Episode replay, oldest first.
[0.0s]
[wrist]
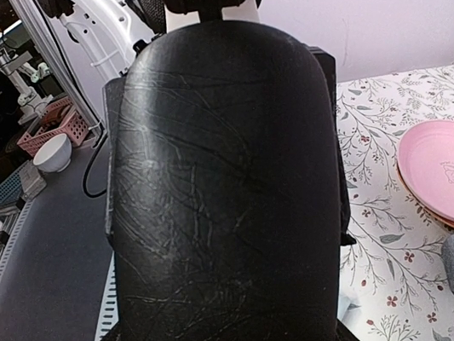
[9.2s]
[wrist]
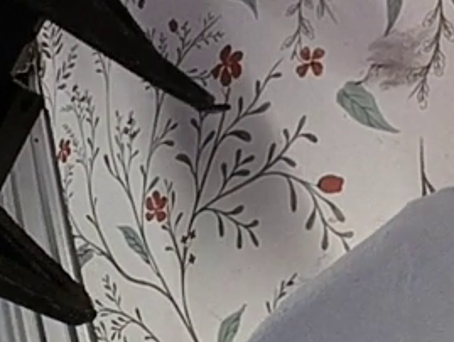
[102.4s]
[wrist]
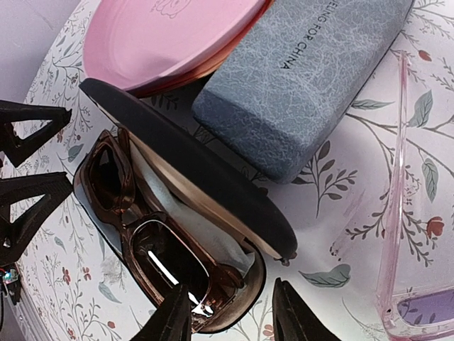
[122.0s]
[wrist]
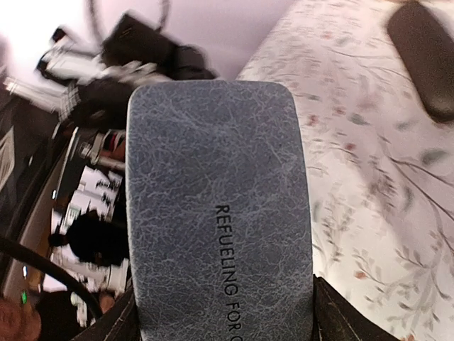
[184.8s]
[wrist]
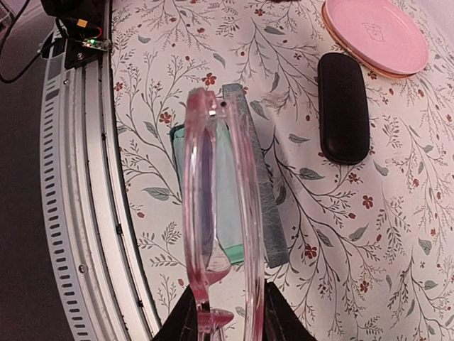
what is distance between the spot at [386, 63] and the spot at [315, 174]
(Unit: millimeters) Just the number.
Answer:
224
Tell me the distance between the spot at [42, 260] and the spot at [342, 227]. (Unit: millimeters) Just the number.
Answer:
382
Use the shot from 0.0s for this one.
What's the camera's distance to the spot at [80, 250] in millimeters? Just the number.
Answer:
473
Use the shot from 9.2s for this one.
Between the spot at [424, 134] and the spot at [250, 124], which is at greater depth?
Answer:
spot at [250, 124]
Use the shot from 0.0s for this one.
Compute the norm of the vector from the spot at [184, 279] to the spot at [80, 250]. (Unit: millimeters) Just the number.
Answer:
495
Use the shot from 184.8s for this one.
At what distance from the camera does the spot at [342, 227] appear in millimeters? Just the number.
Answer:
255
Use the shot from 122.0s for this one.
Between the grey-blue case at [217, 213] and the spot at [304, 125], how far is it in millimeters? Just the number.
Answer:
277
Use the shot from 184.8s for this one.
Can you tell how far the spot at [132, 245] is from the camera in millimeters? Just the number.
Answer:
250
